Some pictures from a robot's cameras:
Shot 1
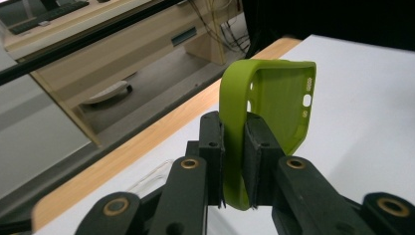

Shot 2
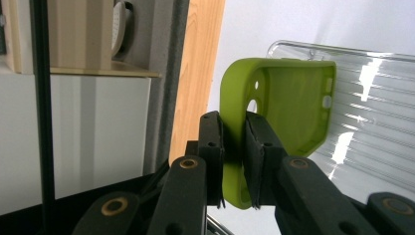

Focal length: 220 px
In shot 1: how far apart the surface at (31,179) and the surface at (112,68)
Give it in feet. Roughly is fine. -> Somewhere around 3 ft.
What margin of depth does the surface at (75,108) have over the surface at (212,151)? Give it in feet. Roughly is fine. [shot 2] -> Roughly 3 ft farther from the camera.
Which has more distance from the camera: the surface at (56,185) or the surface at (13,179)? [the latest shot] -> I'd go with the surface at (56,185).
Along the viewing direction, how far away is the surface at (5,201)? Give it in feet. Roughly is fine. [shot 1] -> 4 ft, roughly.
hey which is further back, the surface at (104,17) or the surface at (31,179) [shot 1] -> My answer is the surface at (31,179).
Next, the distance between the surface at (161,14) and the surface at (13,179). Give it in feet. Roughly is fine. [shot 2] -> Around 4 ft.
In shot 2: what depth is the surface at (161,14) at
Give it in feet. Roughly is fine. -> That's 4 ft.
